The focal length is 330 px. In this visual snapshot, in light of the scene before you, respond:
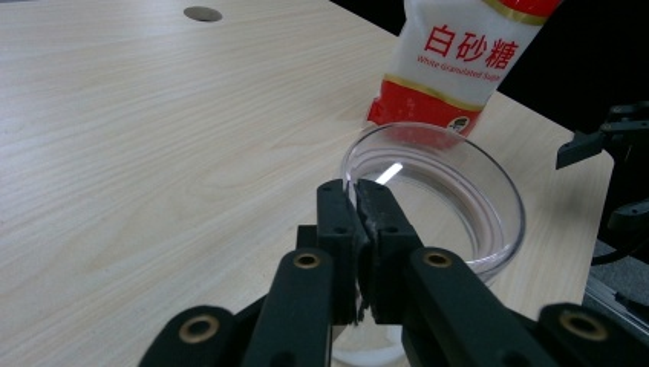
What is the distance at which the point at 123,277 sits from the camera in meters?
0.186

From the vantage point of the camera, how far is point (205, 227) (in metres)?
0.220

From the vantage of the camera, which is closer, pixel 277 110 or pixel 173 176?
pixel 173 176

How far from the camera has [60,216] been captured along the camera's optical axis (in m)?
0.201

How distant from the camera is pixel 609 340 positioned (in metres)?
0.054

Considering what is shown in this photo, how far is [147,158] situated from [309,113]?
0.156 meters

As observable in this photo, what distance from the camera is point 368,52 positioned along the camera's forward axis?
48.3 centimetres

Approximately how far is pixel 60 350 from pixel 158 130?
169 millimetres

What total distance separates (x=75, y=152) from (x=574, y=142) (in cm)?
42.1

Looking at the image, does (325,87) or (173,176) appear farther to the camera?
(325,87)

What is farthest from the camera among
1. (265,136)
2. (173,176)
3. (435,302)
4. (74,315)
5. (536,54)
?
(536,54)

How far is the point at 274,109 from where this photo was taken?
1.080 feet

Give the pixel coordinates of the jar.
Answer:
(435, 201)

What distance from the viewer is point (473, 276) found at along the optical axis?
0.067 meters

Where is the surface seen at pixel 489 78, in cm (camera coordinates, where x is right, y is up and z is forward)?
(13.5, 8.7, 27.1)

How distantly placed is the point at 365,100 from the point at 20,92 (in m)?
0.313

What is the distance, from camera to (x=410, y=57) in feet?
0.882

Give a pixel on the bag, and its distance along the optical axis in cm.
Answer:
(466, 52), 25.6 cm

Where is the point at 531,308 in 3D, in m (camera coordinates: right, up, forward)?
(0.146, -0.088, 0.232)
